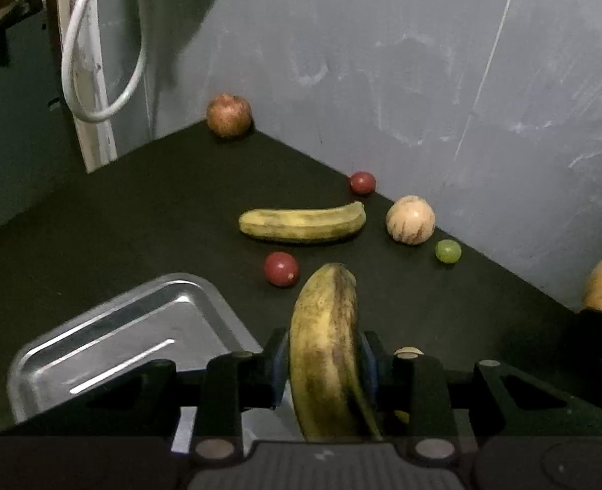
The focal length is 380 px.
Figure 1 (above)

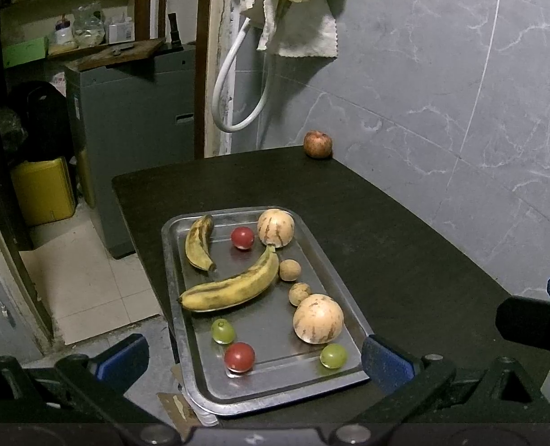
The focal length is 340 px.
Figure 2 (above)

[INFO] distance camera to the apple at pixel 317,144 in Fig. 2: 70.8 centimeters.
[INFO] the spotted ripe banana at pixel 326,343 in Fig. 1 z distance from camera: 14.4 centimeters.
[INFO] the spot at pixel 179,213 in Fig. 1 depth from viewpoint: 39.4 centimeters.
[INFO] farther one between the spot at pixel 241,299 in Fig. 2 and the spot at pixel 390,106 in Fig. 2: The spot at pixel 390,106 in Fig. 2.
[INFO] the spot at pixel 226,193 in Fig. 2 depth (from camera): 56.6 centimeters.
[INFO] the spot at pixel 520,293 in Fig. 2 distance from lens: 43.2 centimeters.
